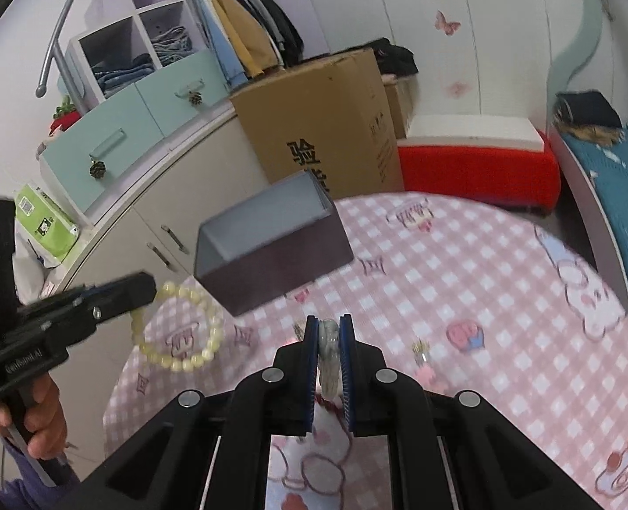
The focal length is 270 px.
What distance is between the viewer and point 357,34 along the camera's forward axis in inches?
39.58

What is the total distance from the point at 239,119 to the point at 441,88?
3.234 feet

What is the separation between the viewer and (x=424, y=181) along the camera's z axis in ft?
3.716

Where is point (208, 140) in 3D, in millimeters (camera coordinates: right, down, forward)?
(-358, -382, 803)

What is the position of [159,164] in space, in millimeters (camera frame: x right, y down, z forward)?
(-493, -284, 723)

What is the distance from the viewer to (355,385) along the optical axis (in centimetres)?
7.7

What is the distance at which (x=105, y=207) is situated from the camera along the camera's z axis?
0.633 metres

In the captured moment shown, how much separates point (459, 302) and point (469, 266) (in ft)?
0.130

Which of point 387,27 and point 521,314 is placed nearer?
point 521,314

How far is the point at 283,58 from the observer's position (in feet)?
3.423

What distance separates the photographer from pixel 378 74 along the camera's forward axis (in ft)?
2.641

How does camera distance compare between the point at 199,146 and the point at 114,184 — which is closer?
the point at 114,184

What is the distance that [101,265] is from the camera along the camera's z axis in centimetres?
55.5

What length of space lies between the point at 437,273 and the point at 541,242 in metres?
0.120

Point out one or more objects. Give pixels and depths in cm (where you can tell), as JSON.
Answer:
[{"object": "bracelet", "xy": [184, 326]}, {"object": "grey-green bangle", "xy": [328, 356]}, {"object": "round table", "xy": [482, 313], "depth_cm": 18.2}, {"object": "small trinket", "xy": [421, 352], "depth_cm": 18.3}]

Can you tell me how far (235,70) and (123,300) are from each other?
3.443 ft

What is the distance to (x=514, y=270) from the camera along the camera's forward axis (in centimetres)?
19.2

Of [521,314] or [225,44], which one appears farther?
[225,44]
